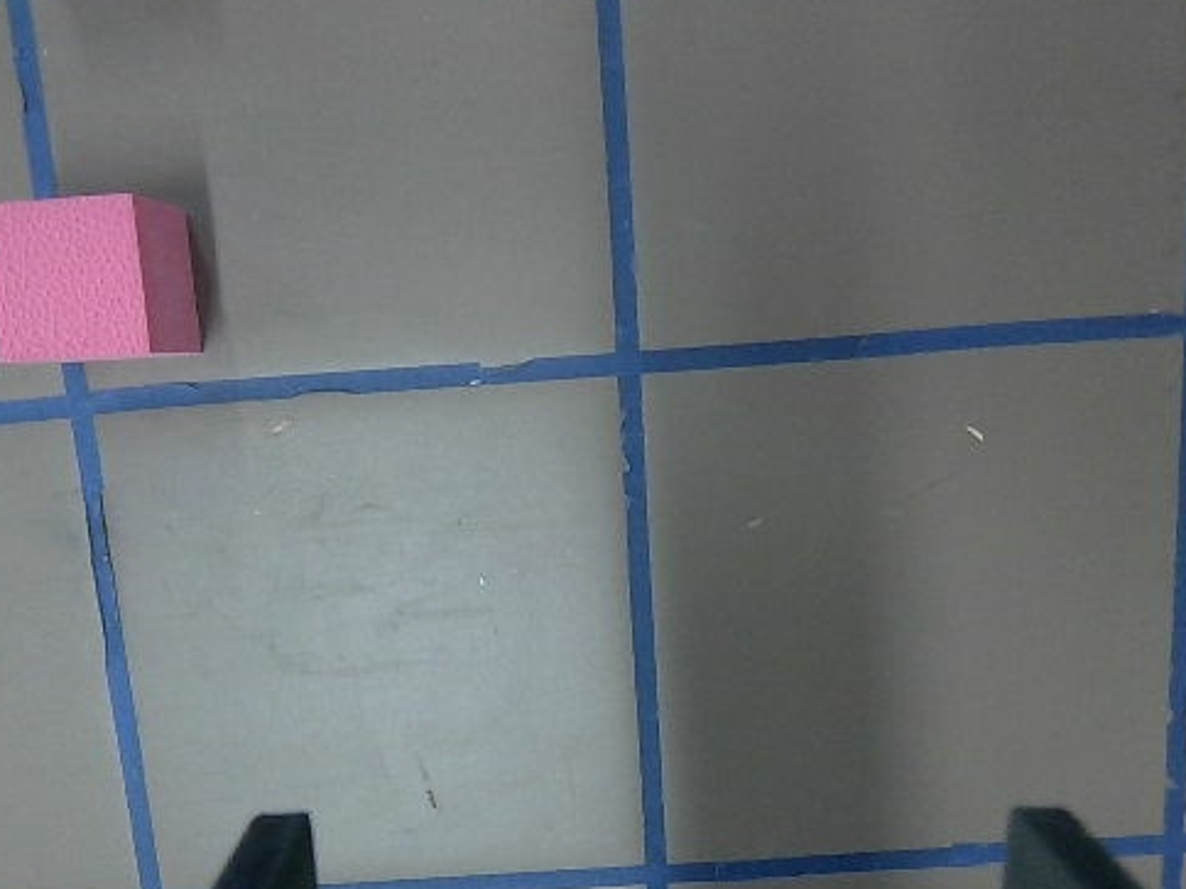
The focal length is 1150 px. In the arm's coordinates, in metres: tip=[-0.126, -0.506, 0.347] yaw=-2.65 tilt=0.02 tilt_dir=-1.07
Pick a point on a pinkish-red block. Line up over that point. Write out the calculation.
Pinkish-red block: at (84, 273)
Where the gripper would land: (621, 493)
Gap right in the image ≈ -0.202 m
Gap up in the image ≈ 0.096 m
Image right, in the arm's axes = (cos(yaw), sin(yaw)) = (cos(-2.65), sin(-2.65)) = (-0.882, -0.472)
Image up, in the arm's axes = (-sin(yaw), cos(yaw)) = (0.472, -0.882)
Move = gap right × image right + gap up × image up = -0.202 × (-0.882, -0.472) + 0.096 × (0.472, -0.882) = (0.223, 0.011) m
Target = tip + move = (-0.126, -0.506) + (0.223, 0.011) = (0.097, -0.495) m
Length of the move = √(0.223² + 0.011²) = 0.223 m
Lined up already (within 0.02 m)? 0.223 ≥ 0.02, so no
